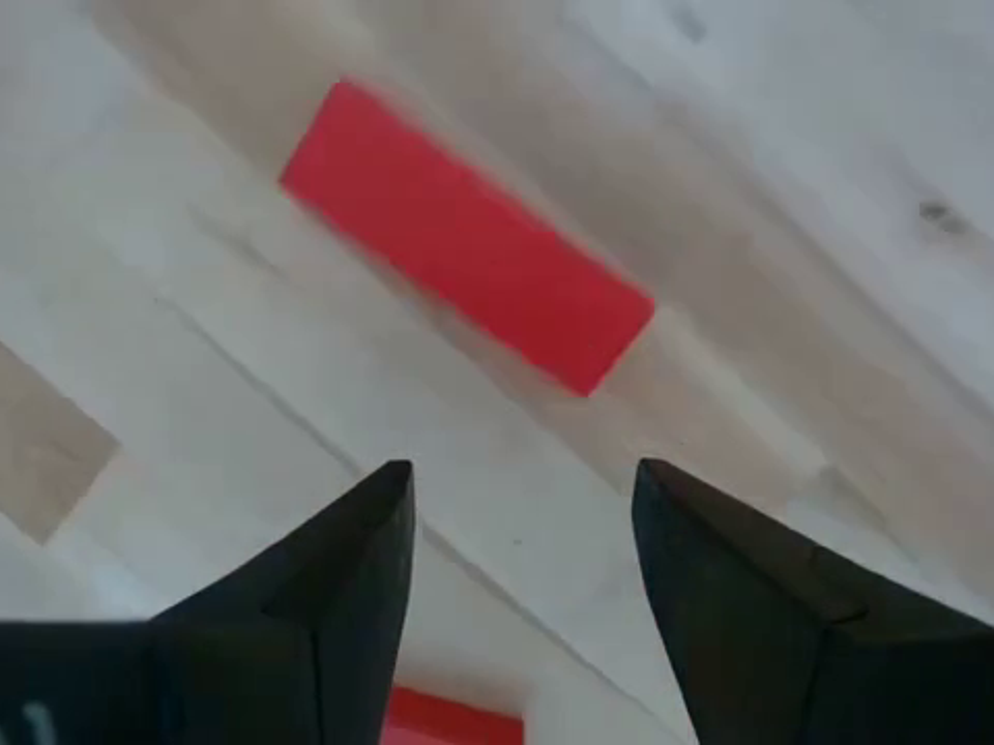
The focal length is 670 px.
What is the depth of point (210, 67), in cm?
16.4
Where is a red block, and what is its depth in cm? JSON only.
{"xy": [402, 197], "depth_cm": 15.5}
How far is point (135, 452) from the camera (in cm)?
19.3
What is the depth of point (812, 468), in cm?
17.2
